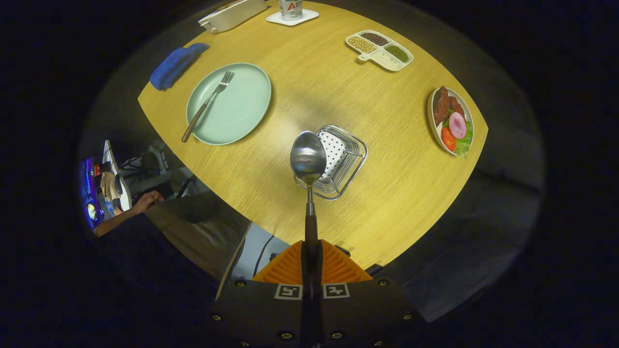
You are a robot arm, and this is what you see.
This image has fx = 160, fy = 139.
What's the distance from my viewpoint to the spot at pixel column 296, row 190? Roughly is fine. Spell it out.
Answer: thirty-two centimetres
Could you check which is nearer to the camera, the spot at pixel column 329, row 256 or the spot at pixel column 294, row 279?
Answer: the spot at pixel column 294, row 279
From the camera, how far is the spot at pixel column 219, row 101? Roughly is fine. Spell it out.
Answer: twenty-six centimetres
Compute the depth of the spot at pixel column 428, row 260 in camera coordinates. Roughly is fine. Spell it out.
Answer: forty-two centimetres
Distance of the spot at pixel column 294, row 279 relative to the spot at pixel column 430, row 203? Roughly is fine. Spell it out.
Answer: forty-one centimetres
